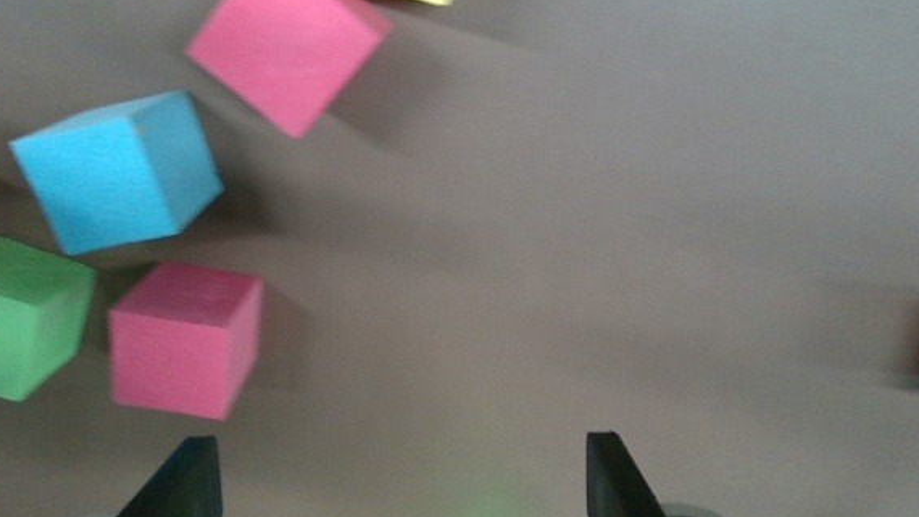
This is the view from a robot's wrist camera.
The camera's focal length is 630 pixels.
<question>Looking at this photo, which direction (right or left) should the gripper shift to avoid the green block at 7,301?</question>
<answer>Right.</answer>
<question>Is my hand over to the right of the crimson block at 186,326? Write 1 for yes and 0 for no.</question>
<answer>1</answer>
